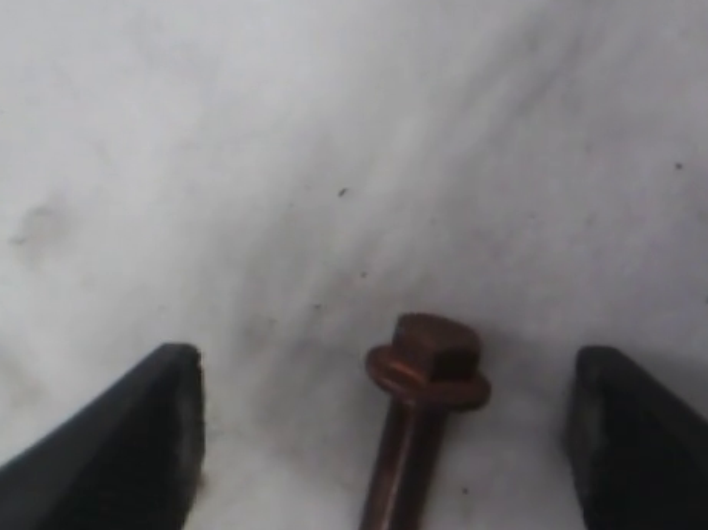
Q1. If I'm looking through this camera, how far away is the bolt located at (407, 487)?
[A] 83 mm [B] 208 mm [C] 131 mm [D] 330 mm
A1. [C] 131 mm

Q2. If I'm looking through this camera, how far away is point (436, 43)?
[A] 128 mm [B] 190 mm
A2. [A] 128 mm

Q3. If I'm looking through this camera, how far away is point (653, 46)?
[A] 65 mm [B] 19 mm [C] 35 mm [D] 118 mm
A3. [D] 118 mm

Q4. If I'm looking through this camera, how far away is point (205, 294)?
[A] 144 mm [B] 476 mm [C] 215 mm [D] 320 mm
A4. [A] 144 mm

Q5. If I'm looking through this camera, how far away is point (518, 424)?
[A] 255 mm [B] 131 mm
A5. [B] 131 mm

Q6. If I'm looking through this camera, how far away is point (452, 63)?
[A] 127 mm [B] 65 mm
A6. [A] 127 mm

